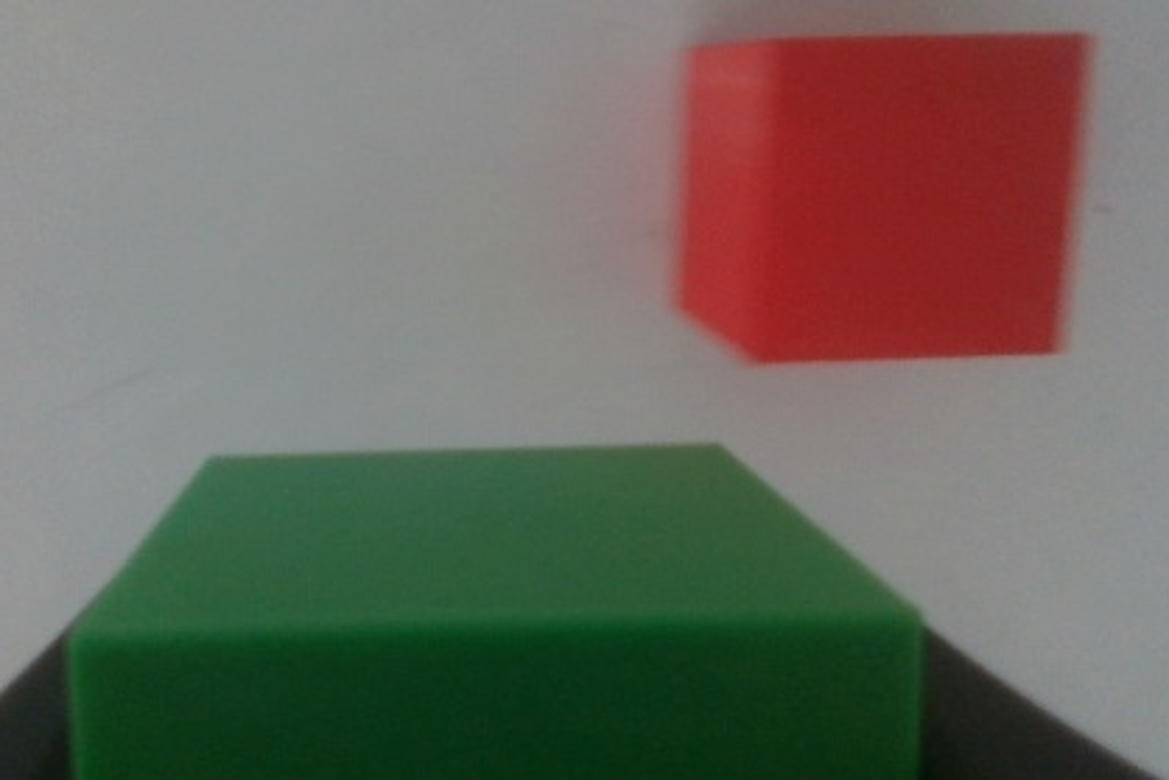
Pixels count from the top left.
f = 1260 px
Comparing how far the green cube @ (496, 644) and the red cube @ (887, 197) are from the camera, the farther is the red cube.
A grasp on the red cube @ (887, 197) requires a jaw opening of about 0.06 m.
